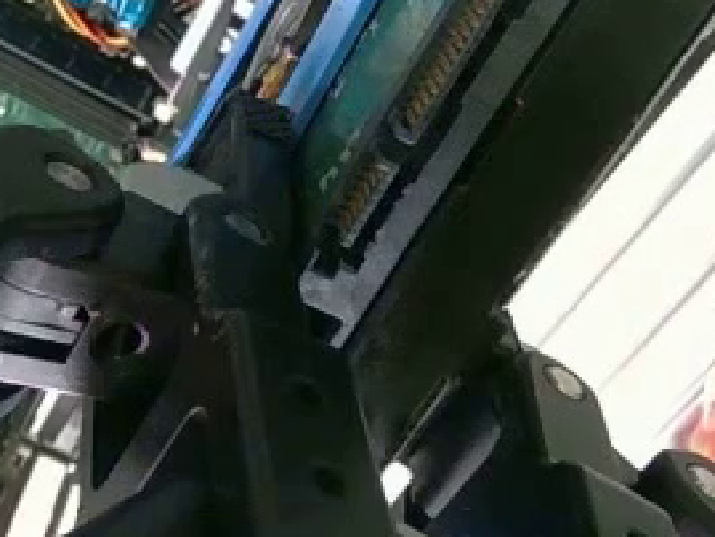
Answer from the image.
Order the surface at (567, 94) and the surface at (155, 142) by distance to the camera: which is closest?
surface at (567, 94)

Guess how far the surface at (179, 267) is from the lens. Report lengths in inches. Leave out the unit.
4.5

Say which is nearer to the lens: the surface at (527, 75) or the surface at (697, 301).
surface at (527, 75)

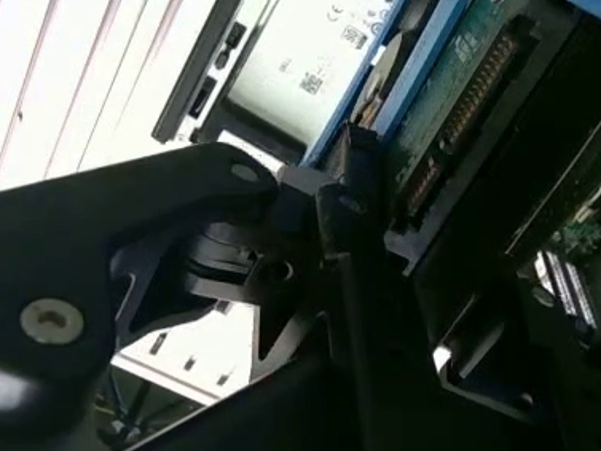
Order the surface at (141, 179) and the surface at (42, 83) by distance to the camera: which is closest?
surface at (141, 179)

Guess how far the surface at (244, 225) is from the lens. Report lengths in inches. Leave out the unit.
4.3

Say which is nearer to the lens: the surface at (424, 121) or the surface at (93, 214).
surface at (93, 214)

